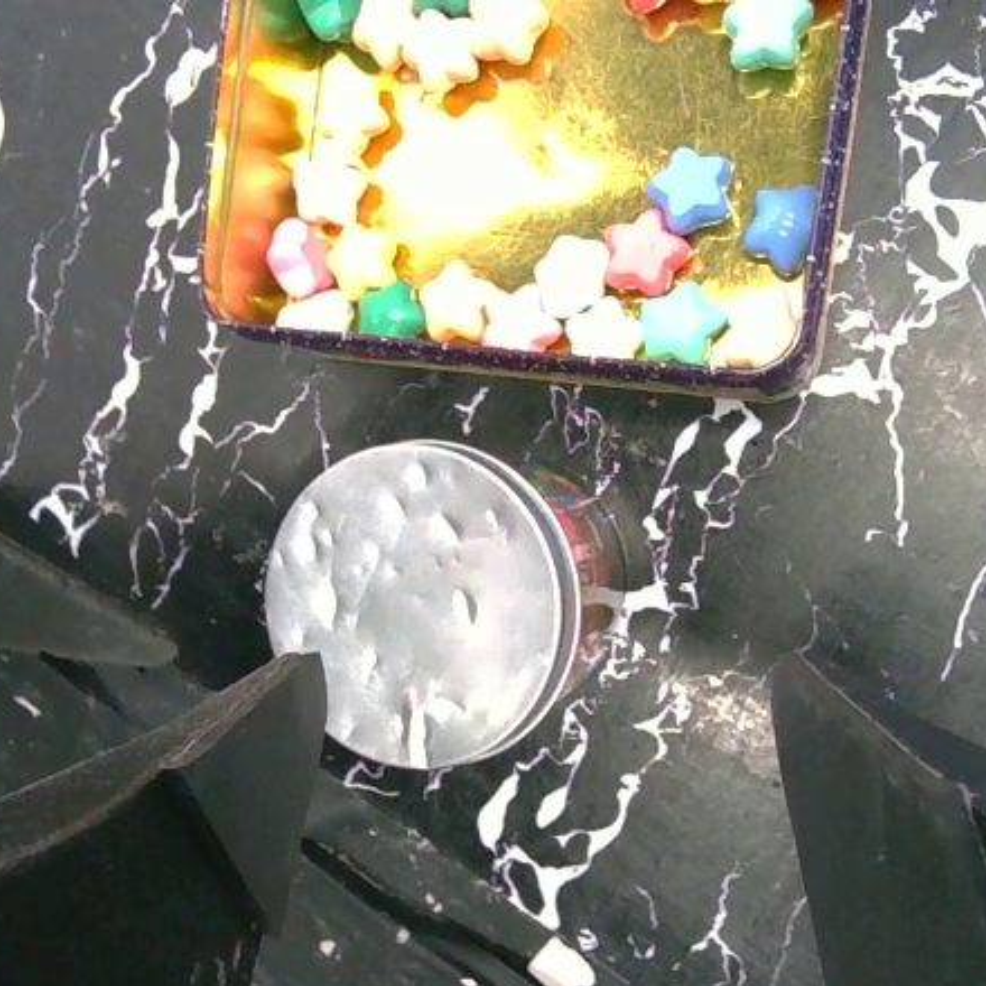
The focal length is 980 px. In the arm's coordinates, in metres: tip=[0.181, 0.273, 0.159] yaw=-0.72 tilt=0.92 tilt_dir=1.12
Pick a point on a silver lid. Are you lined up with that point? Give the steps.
Silver lid: pixel (415, 572)
Where the gripper would land if it went straight down: (708, 612)
Offset right in the picture: about -0.062 m
Offset up in the picture: about 0.013 m
Picture right, in the arm's axes = (cos(yaw), sin(yaw)) = (cos(-0.72), sin(-0.72)) = (0.752, -0.659)
Picture up, in the arm's axes = (-sin(yaw), cos(yaw)) = (0.659, 0.752)
Move = offset right * picture right + offset up * picture up = -0.062 * (0.752, -0.659) + 0.013 * (0.659, 0.752) = (-0.038, 0.051) m
Target = tip + move = (0.181, 0.273) + (-0.038, 0.051) = (0.143, 0.324) m
Distance to move = sqrt((-0.038)^2 + 0.051^2) = 0.064 m
Lined up (within 0.02 m)? 0.064 >= 0.02, so no
